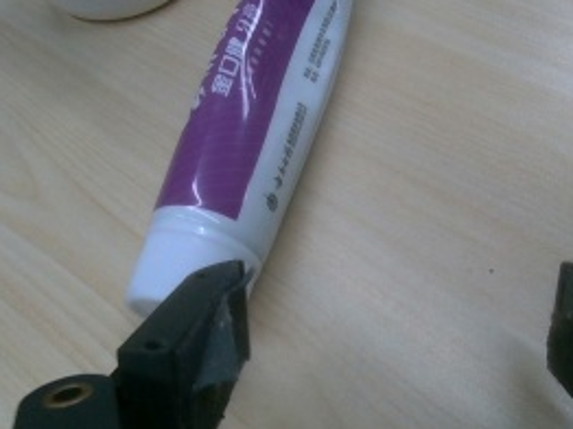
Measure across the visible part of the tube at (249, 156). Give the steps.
True span ≈ 3.3 cm
Endpoints: (182, 131), (299, 175)
Apparent span = √((299 − 182)² + (175 − 131)²) = 125 px
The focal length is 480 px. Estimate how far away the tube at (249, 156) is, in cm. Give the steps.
Depth = focal length × true span ÷ apparent span = 480 × 3.3 ÷ 125 = 12.7 cm
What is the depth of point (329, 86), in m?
0.152
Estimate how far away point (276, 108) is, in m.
0.132
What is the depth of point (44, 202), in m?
0.154
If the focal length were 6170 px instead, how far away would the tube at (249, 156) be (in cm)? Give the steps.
Depth = focal length × true span ÷ apparent span = 6170 × 3.3 ÷ 125 = 162.9 cm
